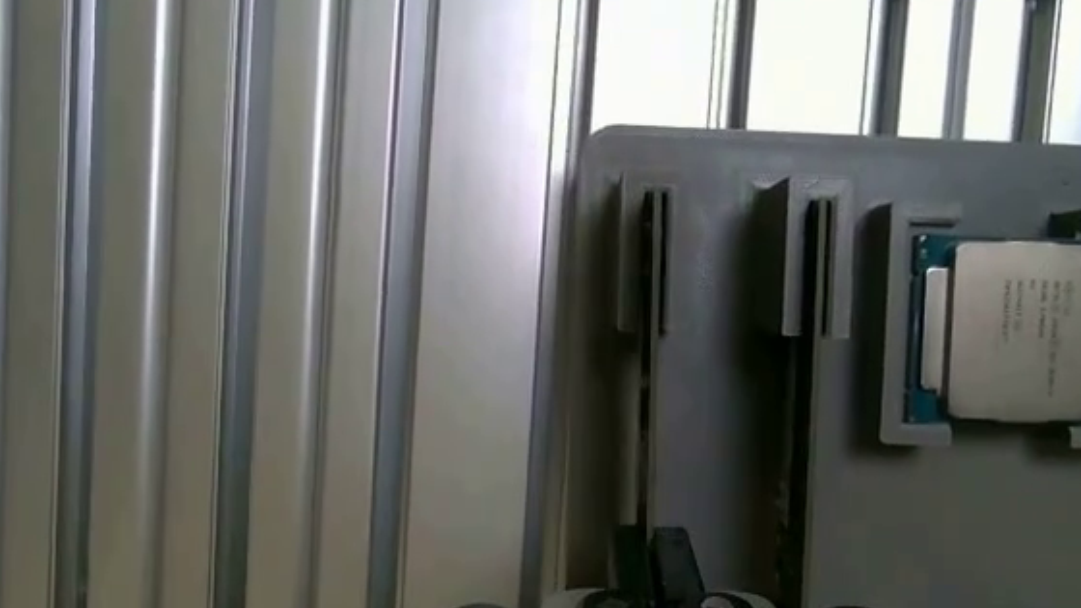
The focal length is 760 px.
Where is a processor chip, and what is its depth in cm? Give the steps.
Location: (1027, 300)
Opposite edges: (1022, 422), (1031, 241)
Apparent size = √((1031 - 1022)² + (422 - 241)²) = 181 px
Real size ≈ 4.3 cm
Distance from the camera = focal length · real size / apparent size = 760 · 4.3 / 181 = 18.1 cm
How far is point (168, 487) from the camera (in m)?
0.196
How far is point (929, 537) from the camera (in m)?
0.193
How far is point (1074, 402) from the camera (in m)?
0.180
